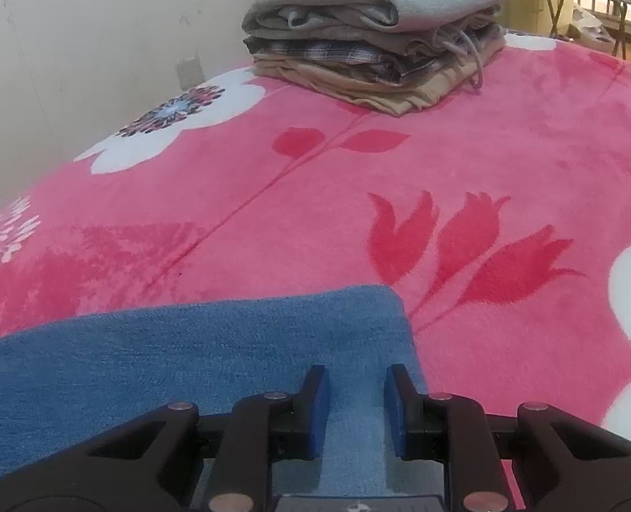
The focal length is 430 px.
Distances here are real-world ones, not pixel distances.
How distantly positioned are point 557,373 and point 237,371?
13.8cm

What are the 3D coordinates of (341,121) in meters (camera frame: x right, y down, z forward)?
(0.022, -0.122, 0.382)

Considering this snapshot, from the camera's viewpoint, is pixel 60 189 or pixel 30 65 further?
pixel 30 65

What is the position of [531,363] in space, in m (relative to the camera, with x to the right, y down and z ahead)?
(0.097, 0.048, 0.175)

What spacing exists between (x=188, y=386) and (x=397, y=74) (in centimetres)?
33.7

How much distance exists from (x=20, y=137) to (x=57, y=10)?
33.9 cm

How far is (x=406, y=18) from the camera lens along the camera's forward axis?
0.327 meters

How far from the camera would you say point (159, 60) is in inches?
44.35

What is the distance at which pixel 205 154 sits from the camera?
1.196 feet

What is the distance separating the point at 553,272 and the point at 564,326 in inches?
1.54

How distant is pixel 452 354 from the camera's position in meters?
0.188

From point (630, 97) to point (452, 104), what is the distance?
22.4 cm

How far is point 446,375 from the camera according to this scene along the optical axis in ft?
0.590

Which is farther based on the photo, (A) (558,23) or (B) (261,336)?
(A) (558,23)

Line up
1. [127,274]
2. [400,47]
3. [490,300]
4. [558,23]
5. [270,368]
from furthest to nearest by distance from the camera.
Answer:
[558,23]
[400,47]
[127,274]
[490,300]
[270,368]

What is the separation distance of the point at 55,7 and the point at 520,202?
3.802 ft

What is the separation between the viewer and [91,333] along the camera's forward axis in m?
0.148

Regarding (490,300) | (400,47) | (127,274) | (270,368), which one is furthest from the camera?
(400,47)

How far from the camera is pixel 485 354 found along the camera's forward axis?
0.184m

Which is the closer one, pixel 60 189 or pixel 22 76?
pixel 60 189

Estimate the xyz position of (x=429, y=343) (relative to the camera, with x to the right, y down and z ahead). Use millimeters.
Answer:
(53, 40, 195)

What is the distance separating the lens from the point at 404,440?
91mm

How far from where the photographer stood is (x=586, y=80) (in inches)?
16.21
